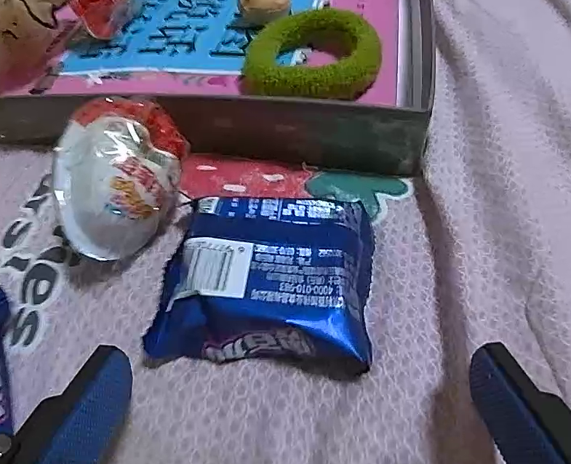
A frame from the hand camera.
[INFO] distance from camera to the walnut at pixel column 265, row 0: 248 mm
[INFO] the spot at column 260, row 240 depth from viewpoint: 144 mm
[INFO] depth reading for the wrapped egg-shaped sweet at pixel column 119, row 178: 144 mm
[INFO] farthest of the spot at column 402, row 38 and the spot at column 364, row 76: The spot at column 402, row 38
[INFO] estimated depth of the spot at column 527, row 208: 166 mm
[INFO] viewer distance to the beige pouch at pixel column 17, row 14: 219 mm
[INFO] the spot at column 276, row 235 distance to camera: 146 mm
